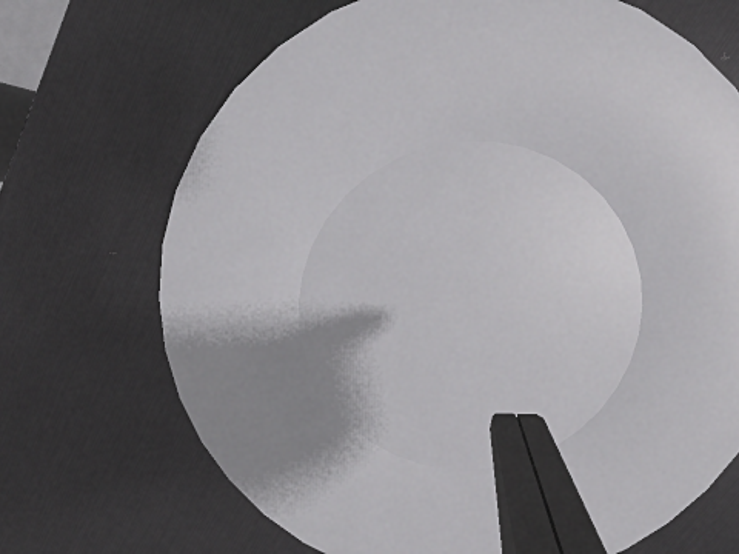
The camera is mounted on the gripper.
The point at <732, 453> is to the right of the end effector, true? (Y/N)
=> Y.
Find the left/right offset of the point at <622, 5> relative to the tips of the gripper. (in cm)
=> right by 4.3
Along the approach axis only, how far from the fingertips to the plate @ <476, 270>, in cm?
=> 7.4
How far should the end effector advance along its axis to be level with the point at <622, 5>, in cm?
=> 9.7
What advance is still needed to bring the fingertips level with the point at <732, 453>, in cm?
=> 3.9
